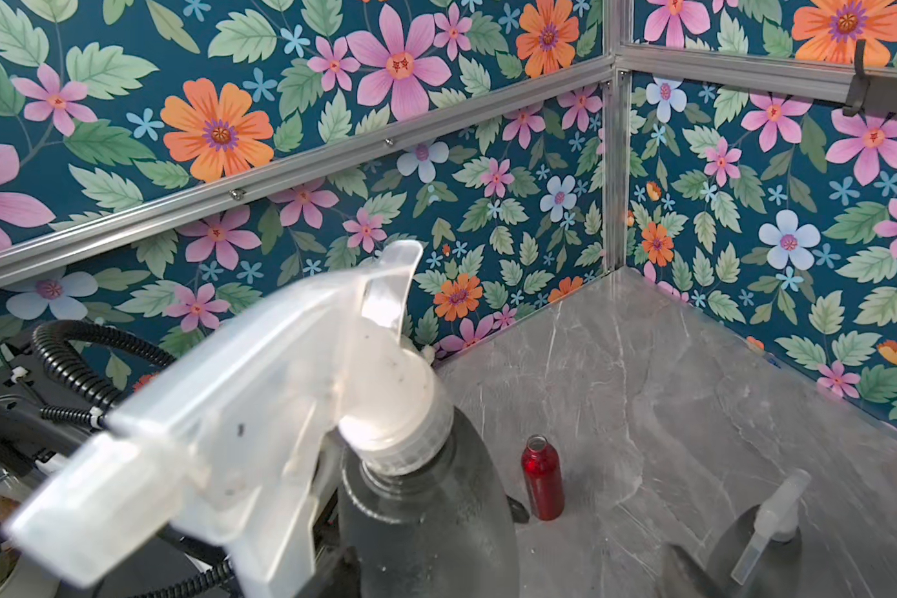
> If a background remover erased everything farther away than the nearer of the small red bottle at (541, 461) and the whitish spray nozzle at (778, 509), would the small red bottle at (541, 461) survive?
no
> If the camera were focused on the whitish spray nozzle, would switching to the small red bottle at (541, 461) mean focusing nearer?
no
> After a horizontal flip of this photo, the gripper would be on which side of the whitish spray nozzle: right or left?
right
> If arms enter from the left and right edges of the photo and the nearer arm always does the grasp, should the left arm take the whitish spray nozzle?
no
